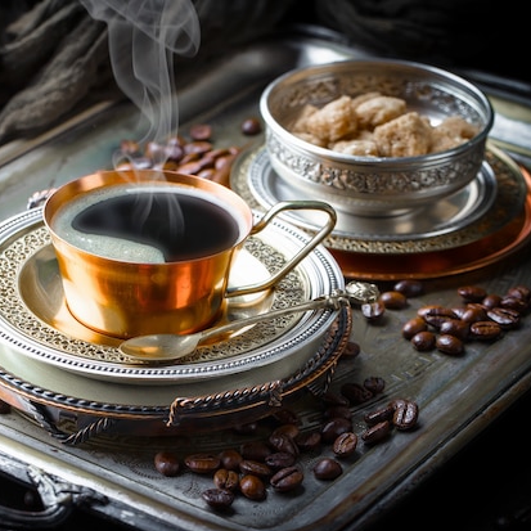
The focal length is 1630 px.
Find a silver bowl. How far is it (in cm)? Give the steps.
Location: (376, 170)
Edges: (265, 129), (486, 139)
Size in pixels = √((486 − 265)² + (139 − 129)²) = 221 px
Actual size ≈ 10.5 cm
Depth = focal length × actual size / size in pixels = 1630 × 10.5 / 221 = 77.4 cm
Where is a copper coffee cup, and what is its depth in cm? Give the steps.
Location: (156, 278)
Edges: (58, 257), (333, 226)
Size in pixels = √((333 − 58)² + (257 − 226)²) = 277 px
Actual size ≈ 10.8 cm
Depth = focal length × actual size / size in pixels = 1630 × 10.8 / 277 = 63.6 cm
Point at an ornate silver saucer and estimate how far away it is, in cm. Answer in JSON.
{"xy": [64, 343], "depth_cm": 62.5}
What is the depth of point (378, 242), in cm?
75.6
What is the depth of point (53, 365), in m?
0.62
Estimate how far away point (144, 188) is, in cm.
67.5
